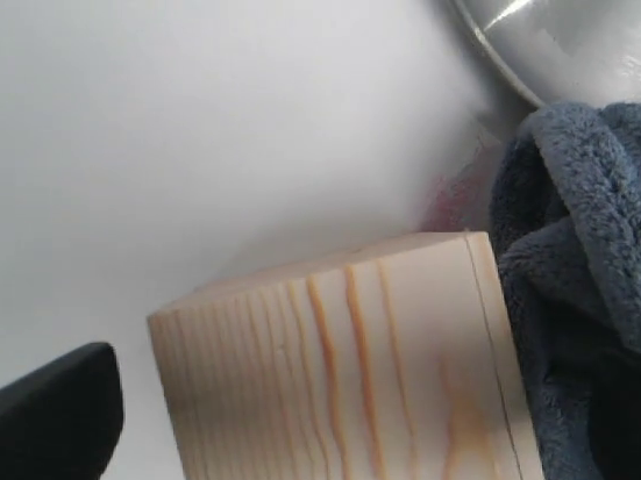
In the wrist camera frame, the gripper points at the towel at (607,202) by going up.
Measured against the claw, the towel at (607,202) lies right.
In the gripper's forward direction, the gap from the tips to the towel at (607,202) measures 0.031 metres.
